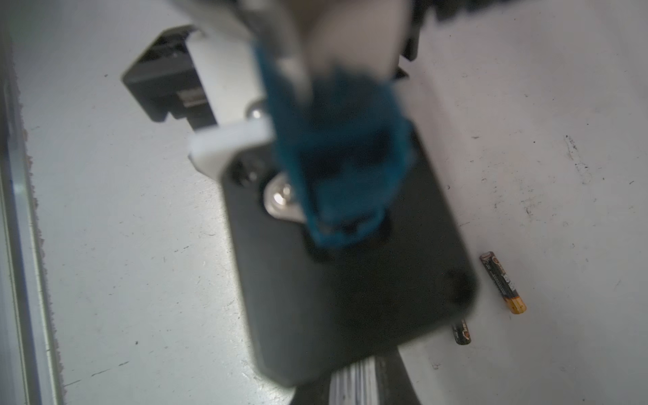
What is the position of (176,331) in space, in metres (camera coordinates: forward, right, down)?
(0.167, -0.103, 0.086)

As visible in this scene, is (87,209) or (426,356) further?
(87,209)

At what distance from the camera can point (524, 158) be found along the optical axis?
0.173m

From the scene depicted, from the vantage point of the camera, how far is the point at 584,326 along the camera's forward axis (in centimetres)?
14.3

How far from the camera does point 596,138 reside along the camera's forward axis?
0.172m

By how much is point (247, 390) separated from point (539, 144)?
287 mm

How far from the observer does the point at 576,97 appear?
0.181 m

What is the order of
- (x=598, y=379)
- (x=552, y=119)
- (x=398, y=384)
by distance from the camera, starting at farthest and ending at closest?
1. (x=552, y=119)
2. (x=598, y=379)
3. (x=398, y=384)

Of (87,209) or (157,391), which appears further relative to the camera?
(87,209)

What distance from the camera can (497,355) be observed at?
0.145 meters

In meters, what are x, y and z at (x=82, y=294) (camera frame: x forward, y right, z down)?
(0.177, -0.170, 0.062)

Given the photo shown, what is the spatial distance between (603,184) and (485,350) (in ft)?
0.531

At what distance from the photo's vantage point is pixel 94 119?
0.206 metres

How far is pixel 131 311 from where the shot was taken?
0.566ft

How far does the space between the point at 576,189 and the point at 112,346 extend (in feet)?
1.198

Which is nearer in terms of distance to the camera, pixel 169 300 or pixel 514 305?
pixel 514 305

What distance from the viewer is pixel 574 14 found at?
7.79 inches

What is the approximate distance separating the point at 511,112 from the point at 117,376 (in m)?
0.352

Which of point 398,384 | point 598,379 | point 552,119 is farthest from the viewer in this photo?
point 552,119

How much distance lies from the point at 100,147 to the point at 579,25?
427mm

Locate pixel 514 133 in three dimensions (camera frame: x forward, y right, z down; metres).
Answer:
(0.178, 0.160, -0.055)

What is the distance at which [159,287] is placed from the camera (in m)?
0.174

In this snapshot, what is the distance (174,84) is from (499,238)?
210 mm
